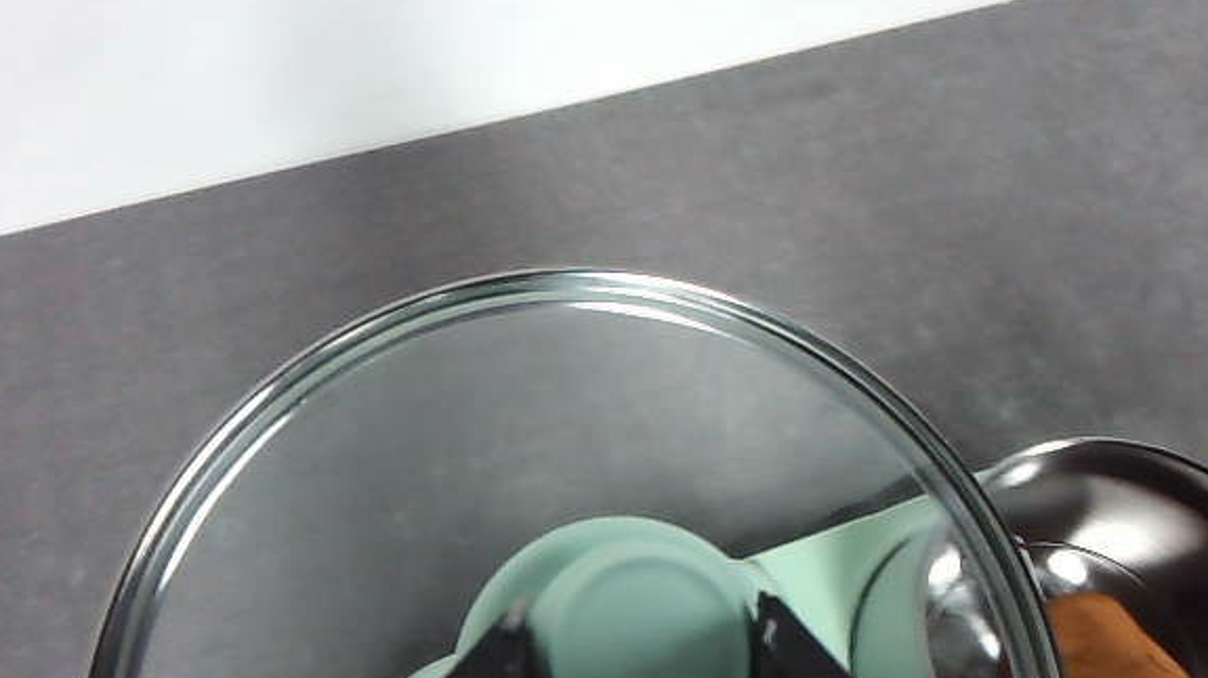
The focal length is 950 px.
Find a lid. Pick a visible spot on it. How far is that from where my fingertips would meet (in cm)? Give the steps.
Where the fingertips would meet: at (649, 637), depth ≈ 12.3 cm
Lid: at (412, 481), depth ≈ 45.1 cm
Ahead = object depth − fingertip depth = 45.1 − 12.3 = 32.8 cm
Right of the fingertips ≈ -10.9 cm
Down from the fingertips ≈ 0.5 cm
Distance = √(ahead² + right² + down²) = √(32.8² + (-10.9)² + 0.5²) = 34.6 cm
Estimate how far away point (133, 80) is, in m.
0.462
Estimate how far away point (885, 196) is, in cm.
58.3
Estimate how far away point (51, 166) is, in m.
0.488
